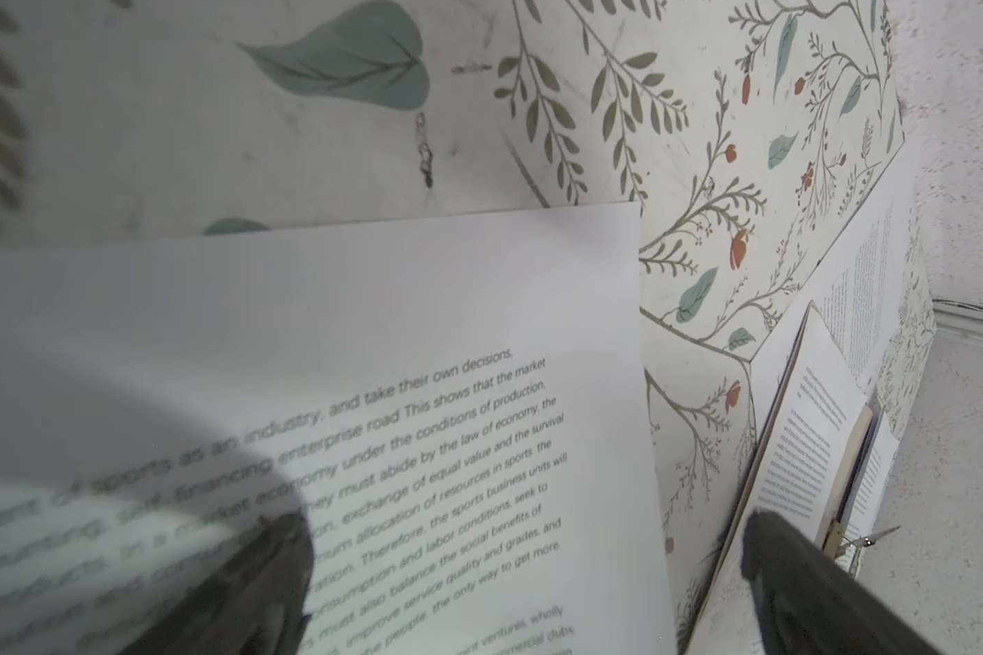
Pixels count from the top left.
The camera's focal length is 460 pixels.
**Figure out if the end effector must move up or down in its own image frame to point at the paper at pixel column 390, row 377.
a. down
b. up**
b

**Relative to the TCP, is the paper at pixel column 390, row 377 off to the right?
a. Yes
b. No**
b

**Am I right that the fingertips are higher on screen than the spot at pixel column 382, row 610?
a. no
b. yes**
b

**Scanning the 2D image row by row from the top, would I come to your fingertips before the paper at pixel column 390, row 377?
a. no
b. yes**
a

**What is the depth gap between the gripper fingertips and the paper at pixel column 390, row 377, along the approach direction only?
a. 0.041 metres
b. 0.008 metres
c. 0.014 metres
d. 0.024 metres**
d

